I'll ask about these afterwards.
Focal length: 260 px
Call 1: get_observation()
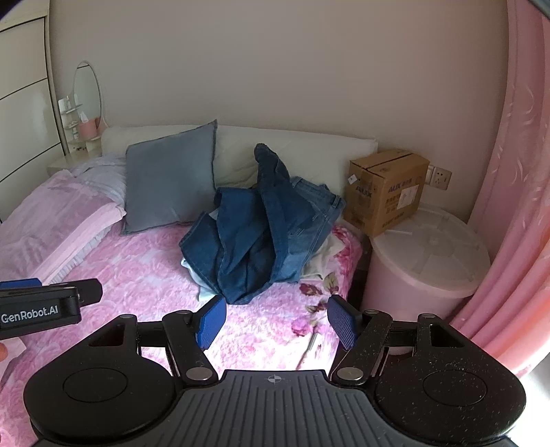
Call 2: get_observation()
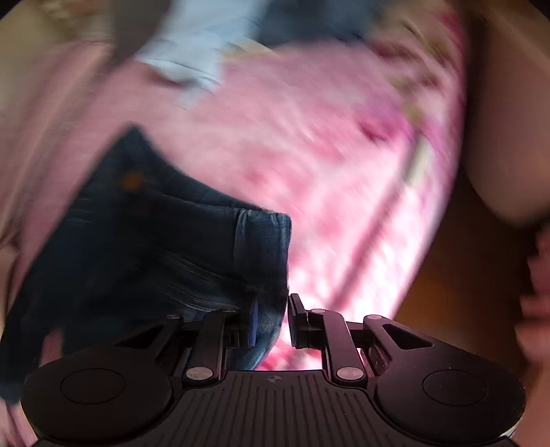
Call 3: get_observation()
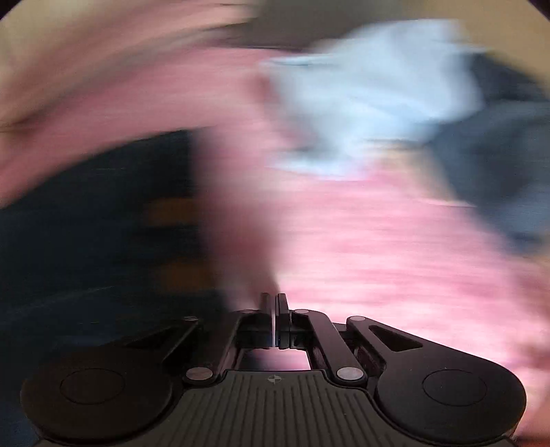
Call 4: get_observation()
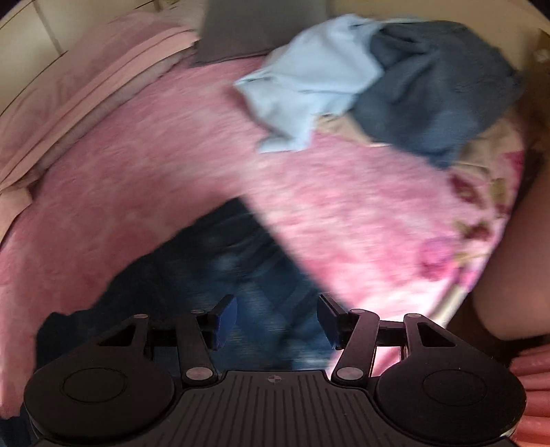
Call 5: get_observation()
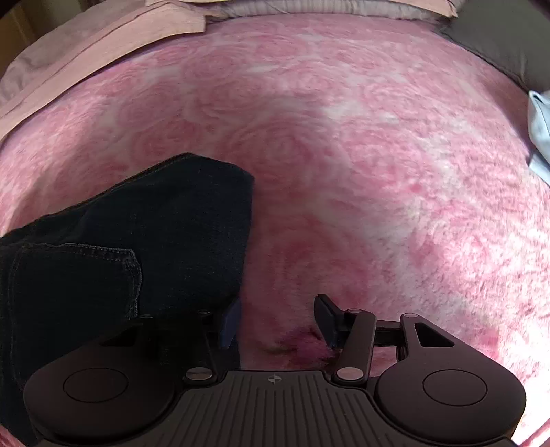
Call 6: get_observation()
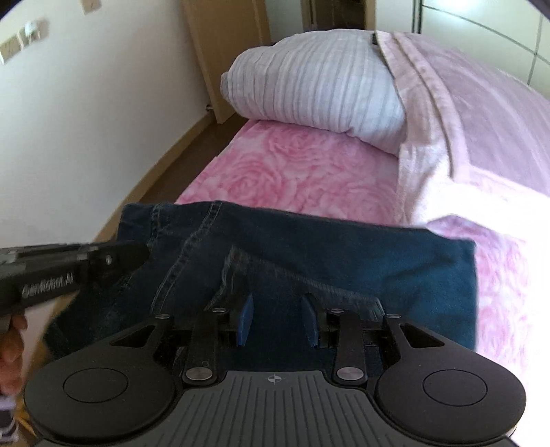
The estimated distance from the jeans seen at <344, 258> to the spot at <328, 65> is 14.8 inches.
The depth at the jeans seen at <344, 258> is 6.6 inches.
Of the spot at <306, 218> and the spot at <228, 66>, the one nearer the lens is the spot at <306, 218>.
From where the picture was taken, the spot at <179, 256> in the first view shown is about 31.8 inches away.
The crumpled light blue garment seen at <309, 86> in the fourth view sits 12.7 inches from the camera.
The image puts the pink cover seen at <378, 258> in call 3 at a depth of 7.3 inches.
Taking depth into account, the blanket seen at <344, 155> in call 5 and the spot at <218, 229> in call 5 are 5.9 inches apart.
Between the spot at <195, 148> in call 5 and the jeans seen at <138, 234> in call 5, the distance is 6.4 inches.
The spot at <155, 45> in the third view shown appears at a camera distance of 16.9 inches.
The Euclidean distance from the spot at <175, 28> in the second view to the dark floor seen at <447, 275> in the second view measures 30.6 inches.
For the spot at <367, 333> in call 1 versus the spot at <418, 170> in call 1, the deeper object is the spot at <418, 170> in call 1.
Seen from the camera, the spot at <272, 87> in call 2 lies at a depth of 10.9 inches.
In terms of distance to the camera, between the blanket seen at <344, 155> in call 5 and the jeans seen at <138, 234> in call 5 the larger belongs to the blanket.
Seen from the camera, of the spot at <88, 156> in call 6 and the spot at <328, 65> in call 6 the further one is the spot at <88, 156> in call 6.
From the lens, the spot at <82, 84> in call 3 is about 15.8 inches away.
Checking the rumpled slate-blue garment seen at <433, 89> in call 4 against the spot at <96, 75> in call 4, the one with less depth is the rumpled slate-blue garment seen at <433, 89> in call 4.
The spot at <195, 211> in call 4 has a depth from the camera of 13.1 inches.
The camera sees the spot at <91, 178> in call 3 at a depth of 9.5 inches.
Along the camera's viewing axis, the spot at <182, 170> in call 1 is 33.9 inches out.
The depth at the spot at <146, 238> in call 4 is 13.0 inches.
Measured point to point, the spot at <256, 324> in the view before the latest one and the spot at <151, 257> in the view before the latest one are 3.1 inches apart.
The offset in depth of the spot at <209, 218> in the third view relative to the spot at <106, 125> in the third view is -4.6 inches.
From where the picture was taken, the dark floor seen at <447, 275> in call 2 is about 21.2 inches away.
